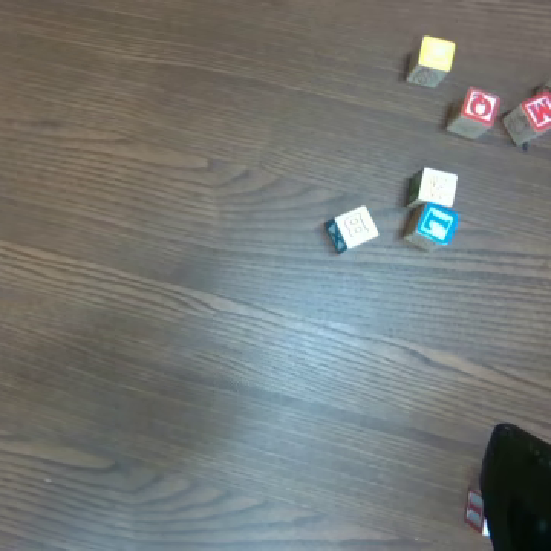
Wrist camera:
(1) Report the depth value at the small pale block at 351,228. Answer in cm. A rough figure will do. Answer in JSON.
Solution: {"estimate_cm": 43}
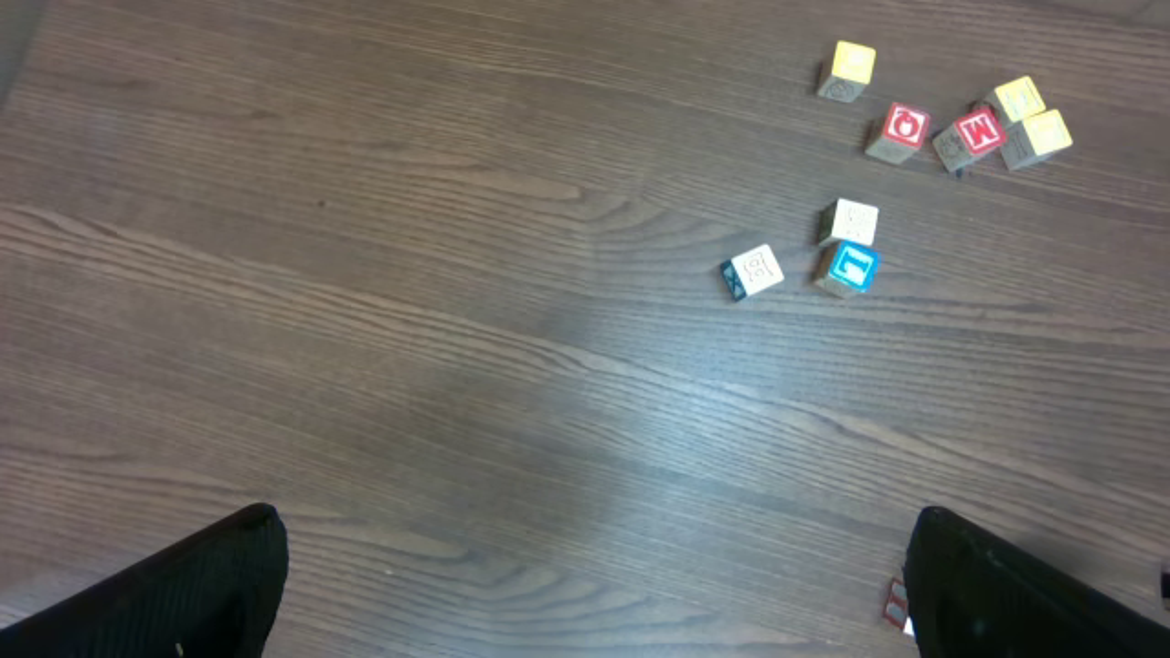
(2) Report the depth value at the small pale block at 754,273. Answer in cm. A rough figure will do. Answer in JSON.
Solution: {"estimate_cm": 43}
